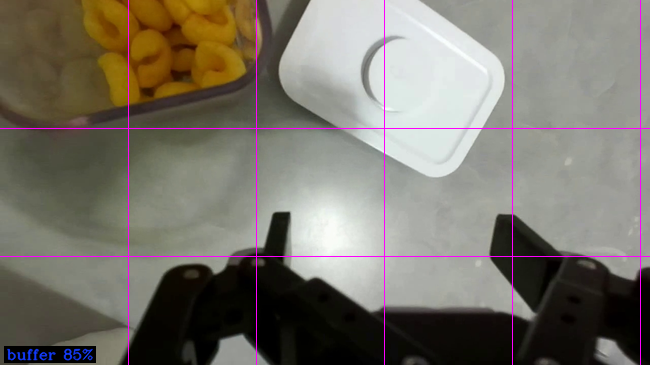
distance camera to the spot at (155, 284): 29 cm
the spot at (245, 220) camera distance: 30 cm
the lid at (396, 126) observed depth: 31 cm
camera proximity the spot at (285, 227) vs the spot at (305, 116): the spot at (285, 227)
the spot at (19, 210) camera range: 27 cm
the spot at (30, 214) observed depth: 27 cm
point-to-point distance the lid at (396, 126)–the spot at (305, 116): 8 cm
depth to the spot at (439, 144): 32 cm
